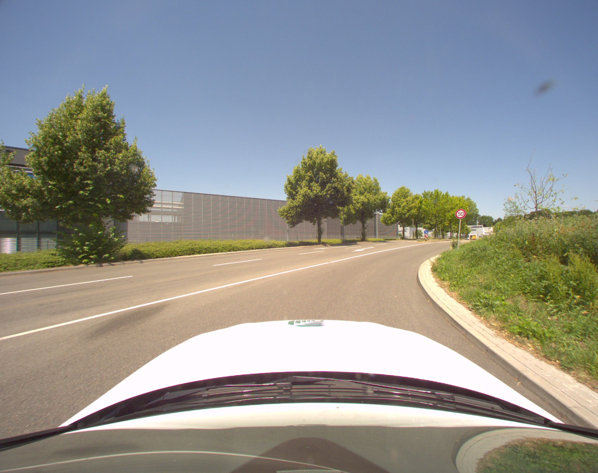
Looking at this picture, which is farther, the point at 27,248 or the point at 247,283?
the point at 27,248

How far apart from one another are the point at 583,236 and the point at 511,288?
8.17ft

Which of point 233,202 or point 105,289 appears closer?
point 105,289

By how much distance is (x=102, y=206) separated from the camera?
10.2m

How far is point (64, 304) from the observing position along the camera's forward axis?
16.3ft

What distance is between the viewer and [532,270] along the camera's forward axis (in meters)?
4.75

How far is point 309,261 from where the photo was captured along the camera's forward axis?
37.9ft

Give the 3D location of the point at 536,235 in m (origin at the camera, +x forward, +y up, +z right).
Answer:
(7.50, -0.01, 7.81)

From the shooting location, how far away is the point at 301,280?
7.13m

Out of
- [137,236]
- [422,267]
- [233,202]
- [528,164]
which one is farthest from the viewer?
[233,202]

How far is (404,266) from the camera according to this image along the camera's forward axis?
9822 millimetres

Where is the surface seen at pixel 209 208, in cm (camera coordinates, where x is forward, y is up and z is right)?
(3289, 388, -1381)

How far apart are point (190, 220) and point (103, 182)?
21928 millimetres

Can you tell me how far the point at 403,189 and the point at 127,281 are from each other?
45.2 meters

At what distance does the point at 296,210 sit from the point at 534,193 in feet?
54.2

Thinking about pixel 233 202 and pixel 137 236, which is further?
pixel 233 202

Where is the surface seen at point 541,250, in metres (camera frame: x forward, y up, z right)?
(6.74, -0.47, 7.18)

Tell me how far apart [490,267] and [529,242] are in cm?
251

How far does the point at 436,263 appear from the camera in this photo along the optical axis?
9568mm

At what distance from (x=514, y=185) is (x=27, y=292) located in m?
18.4

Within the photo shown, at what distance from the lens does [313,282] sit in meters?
6.83

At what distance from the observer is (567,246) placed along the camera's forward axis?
223 inches

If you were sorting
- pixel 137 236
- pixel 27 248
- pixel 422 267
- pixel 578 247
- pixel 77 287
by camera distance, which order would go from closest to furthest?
1. pixel 578 247
2. pixel 77 287
3. pixel 422 267
4. pixel 27 248
5. pixel 137 236
